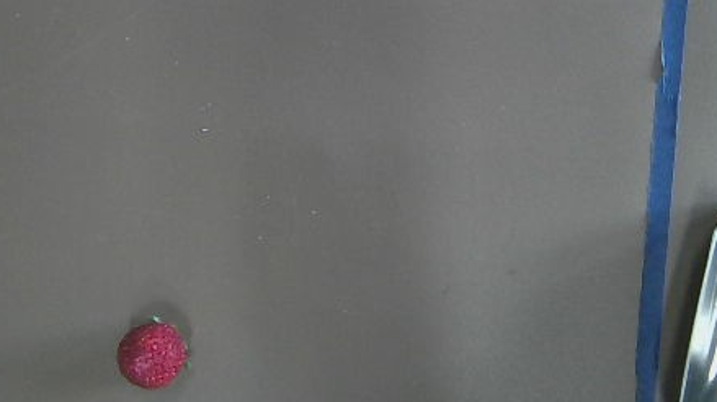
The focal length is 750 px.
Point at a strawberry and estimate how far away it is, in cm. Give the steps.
Location: (154, 350)
Edges: (129, 331), (176, 379)
Span in the image = sqrt((176 - 129)**2 + (379 - 331)**2) = 67 px
Physical span ~ 3.2 cm
Distance = focal length * physical span / span in the image = 750 * 3.2 / 67 = 35.8 cm
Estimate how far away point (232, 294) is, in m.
0.373
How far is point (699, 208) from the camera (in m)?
0.340
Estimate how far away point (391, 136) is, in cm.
35.8
